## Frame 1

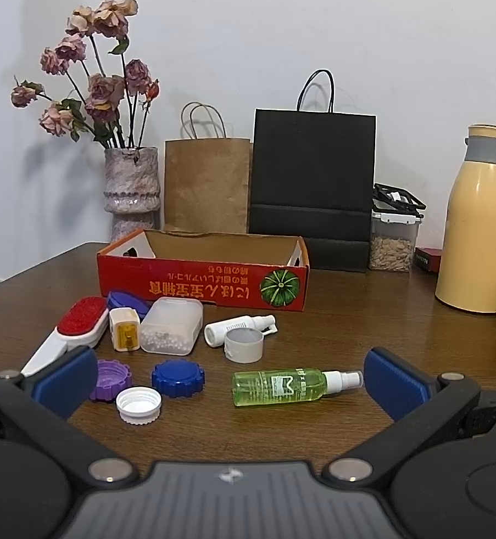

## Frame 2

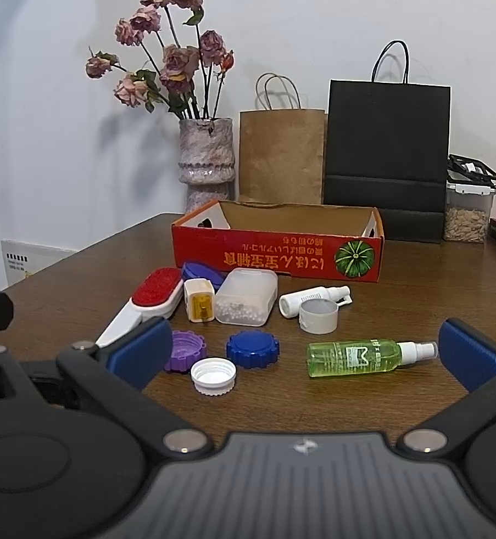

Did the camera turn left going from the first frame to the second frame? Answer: yes
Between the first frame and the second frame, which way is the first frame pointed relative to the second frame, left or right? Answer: right
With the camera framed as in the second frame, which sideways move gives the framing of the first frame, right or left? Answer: right
